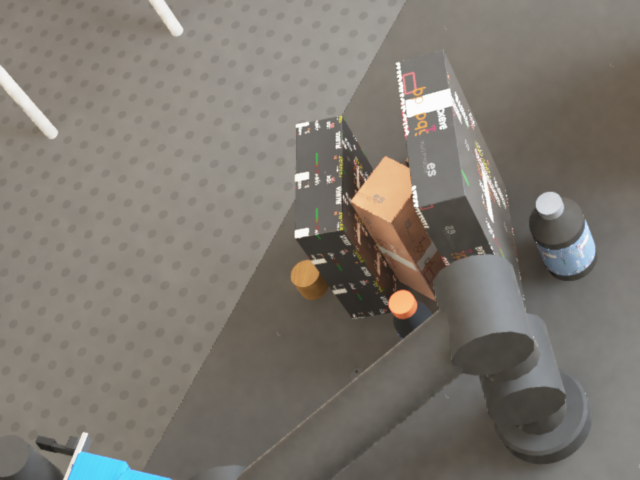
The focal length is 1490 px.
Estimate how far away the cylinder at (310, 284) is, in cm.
191.0
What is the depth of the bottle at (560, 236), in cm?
176.6
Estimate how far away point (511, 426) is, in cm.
170.5
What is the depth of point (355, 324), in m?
1.88
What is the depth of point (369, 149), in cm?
201.1
